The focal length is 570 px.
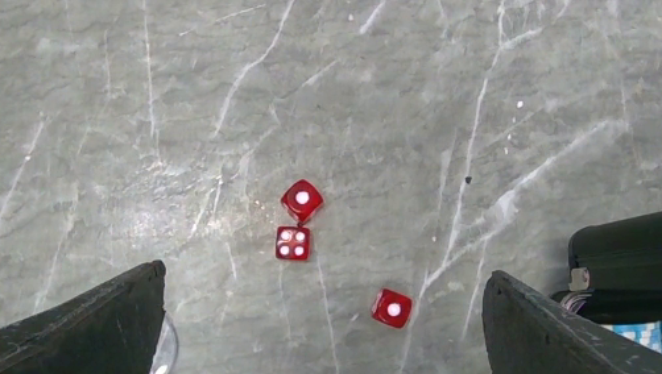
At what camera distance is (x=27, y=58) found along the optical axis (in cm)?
32.2

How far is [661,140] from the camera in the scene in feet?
1.106

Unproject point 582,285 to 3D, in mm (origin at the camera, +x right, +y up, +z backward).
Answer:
(120, -47, -267)

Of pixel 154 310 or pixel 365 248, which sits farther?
pixel 365 248

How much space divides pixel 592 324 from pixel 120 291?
95 mm

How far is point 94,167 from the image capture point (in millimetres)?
316

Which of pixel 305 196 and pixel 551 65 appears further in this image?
pixel 551 65

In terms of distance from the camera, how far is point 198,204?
0.316m

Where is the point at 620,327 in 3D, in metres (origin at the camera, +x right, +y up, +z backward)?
(0.143, -0.069, -0.273)

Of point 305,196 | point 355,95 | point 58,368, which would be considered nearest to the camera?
point 58,368

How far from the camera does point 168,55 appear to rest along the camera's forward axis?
0.327 metres

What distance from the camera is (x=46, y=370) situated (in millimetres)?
91

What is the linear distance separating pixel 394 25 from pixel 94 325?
0.271m

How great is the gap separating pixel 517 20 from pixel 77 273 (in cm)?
29.1

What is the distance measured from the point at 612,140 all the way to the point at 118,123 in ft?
0.939

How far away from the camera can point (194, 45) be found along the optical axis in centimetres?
32.8

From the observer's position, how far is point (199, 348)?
306mm

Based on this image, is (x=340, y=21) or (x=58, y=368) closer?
(x=58, y=368)

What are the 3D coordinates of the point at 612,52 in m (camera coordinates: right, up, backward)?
(0.171, 0.082, -0.342)

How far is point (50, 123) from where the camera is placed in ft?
1.043

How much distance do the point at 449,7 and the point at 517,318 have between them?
0.263m

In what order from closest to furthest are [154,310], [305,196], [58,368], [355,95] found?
[58,368] → [154,310] → [305,196] → [355,95]

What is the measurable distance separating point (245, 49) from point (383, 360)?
0.628ft
